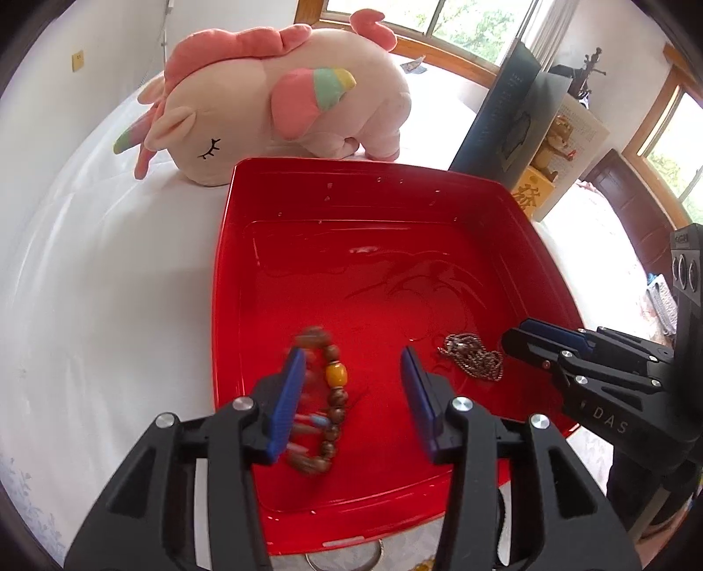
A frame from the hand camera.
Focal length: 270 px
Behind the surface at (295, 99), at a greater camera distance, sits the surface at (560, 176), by 9.0 centimeters.
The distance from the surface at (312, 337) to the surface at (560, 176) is 37.1 centimeters.
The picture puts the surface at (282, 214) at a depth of 22.1 centimeters.
